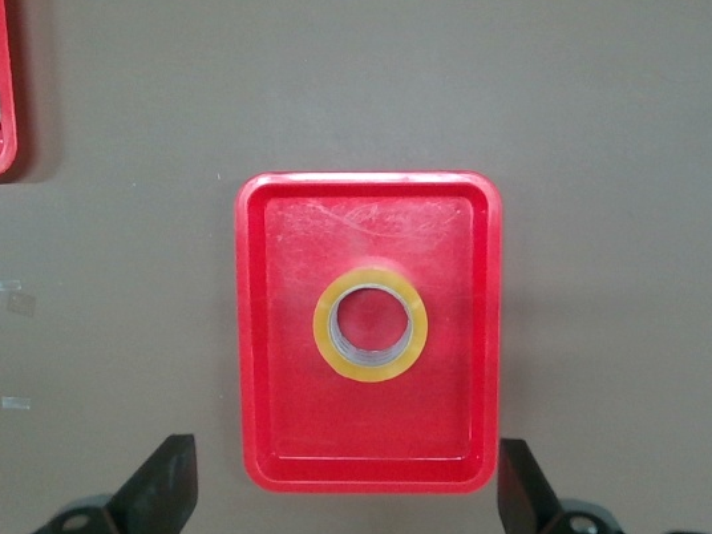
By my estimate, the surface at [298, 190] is 52.8 centimetres from the camera.
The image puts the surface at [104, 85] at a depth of 54.9 centimetres.
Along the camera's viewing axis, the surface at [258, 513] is 58.4 centimetres out.
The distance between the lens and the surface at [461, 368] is 55.0 centimetres.
